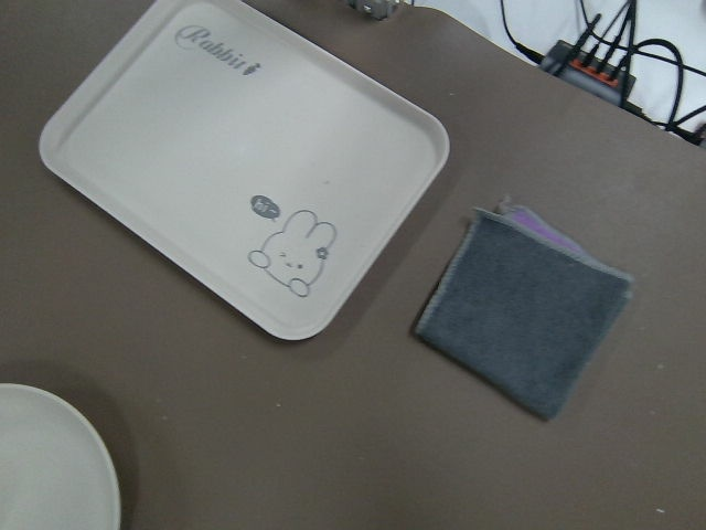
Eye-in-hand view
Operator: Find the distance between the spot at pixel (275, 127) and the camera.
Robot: Close to 444 millimeters.
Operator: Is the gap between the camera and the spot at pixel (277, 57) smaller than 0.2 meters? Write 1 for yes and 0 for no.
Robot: 0
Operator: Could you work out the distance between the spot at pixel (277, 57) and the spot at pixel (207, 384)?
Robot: Close to 290 millimeters.
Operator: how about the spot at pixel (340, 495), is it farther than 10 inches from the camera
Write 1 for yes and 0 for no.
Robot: 1
